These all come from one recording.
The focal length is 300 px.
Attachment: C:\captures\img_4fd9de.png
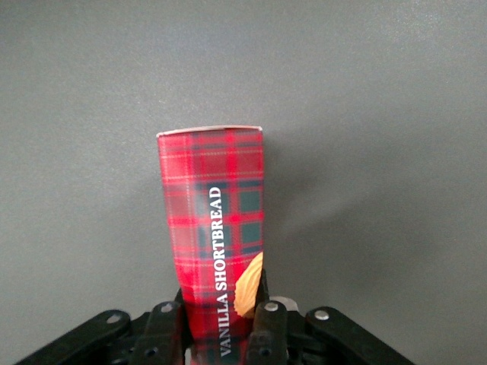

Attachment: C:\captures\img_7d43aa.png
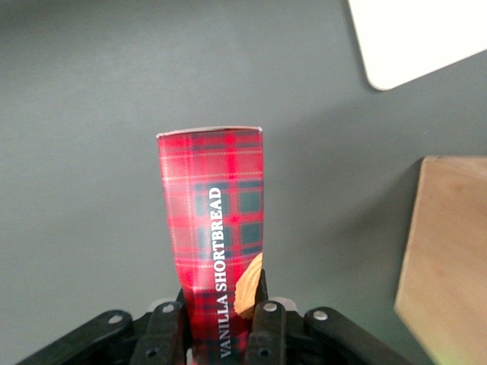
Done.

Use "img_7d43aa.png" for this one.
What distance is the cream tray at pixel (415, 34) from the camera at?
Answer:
Approximately 49.3 centimeters.
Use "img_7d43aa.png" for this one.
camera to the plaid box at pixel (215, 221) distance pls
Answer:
The depth is 11.2 centimeters.
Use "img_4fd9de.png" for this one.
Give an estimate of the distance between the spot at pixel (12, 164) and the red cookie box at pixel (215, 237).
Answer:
I get 18.6 centimeters.
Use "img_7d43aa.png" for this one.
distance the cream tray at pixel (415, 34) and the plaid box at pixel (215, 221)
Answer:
Estimated: 55.2 centimeters.
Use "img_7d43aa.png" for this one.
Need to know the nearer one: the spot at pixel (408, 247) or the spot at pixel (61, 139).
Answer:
The spot at pixel (61, 139) is in front.
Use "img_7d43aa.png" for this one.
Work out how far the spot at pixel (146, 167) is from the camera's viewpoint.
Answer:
About 53.6 centimeters from the camera.
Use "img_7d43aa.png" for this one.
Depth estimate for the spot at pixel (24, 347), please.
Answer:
That's 64.5 centimeters.
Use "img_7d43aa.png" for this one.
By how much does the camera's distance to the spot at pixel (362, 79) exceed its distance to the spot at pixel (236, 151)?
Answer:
Around 40.2 centimeters deeper.
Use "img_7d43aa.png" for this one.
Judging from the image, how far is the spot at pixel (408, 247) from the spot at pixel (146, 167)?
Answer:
55.6 centimeters or so.
